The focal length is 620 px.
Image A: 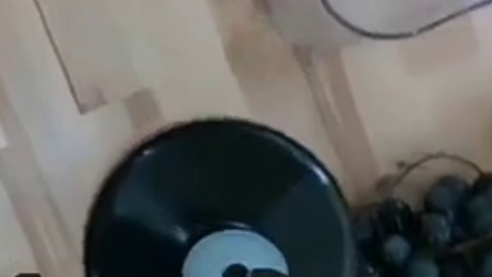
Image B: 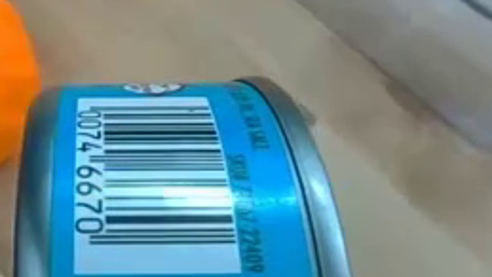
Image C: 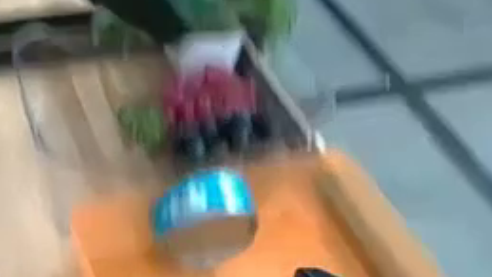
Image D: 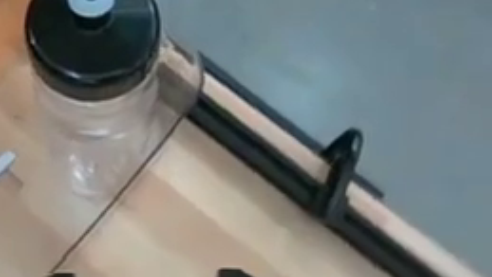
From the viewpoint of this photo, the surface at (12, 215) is 18 in away.
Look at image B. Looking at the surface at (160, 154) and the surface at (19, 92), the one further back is the surface at (19, 92).
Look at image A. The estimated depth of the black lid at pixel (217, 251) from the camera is 5 in.
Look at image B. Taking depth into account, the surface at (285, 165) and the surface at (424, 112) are 8 in apart.
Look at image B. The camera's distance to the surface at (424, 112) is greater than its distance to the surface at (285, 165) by 7 in.
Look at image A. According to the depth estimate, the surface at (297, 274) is 5 in from the camera.
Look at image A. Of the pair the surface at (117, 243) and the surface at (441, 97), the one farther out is the surface at (441, 97).
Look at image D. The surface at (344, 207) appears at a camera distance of 19 in.
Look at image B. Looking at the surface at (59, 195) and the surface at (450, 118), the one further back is the surface at (450, 118).
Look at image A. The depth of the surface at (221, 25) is 14 in.
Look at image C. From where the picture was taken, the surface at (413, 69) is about 89 in away.
